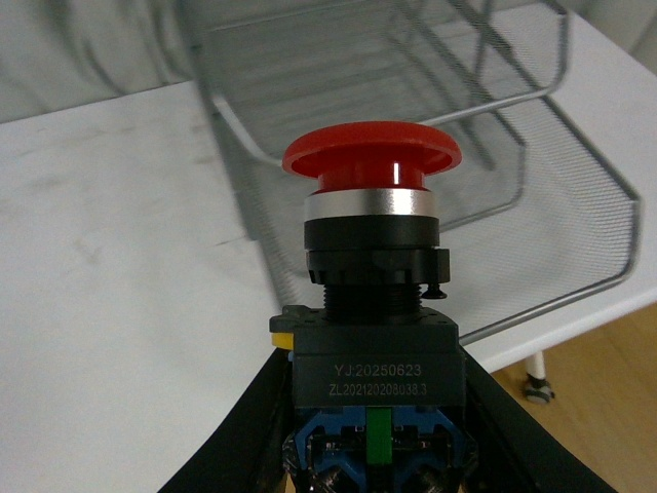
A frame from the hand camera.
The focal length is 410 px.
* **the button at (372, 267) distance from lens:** 7 cm
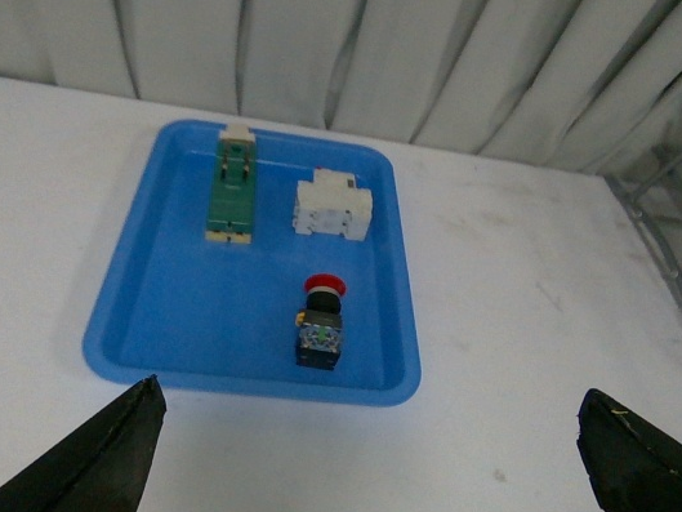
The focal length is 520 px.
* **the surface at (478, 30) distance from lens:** 55 cm
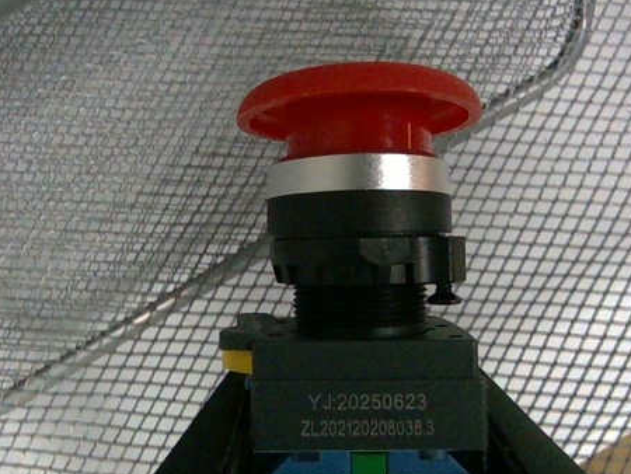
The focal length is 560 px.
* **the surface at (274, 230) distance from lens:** 8 cm
